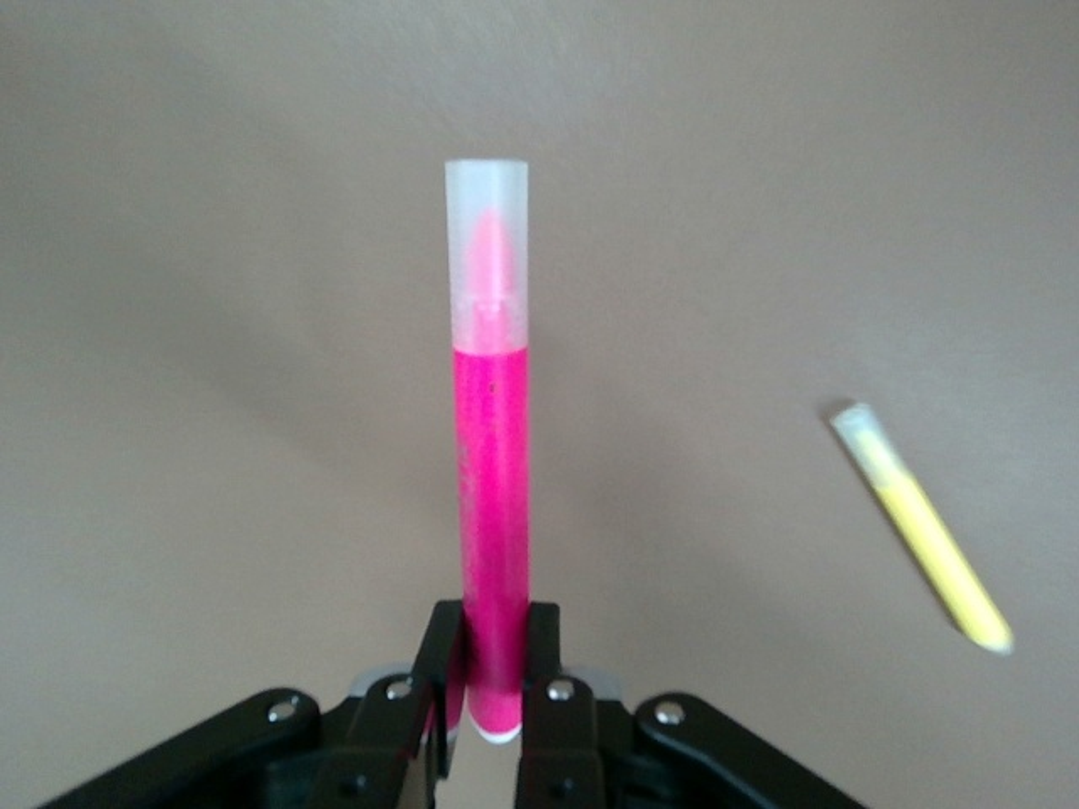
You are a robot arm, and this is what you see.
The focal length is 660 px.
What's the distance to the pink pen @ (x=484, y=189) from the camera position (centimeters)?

12.5 centimeters

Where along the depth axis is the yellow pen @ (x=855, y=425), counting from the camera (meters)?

0.275 meters

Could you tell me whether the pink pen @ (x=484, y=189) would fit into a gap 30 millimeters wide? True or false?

True

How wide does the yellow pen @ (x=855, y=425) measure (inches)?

0.7 inches

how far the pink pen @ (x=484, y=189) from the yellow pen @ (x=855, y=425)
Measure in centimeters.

21.4 centimeters

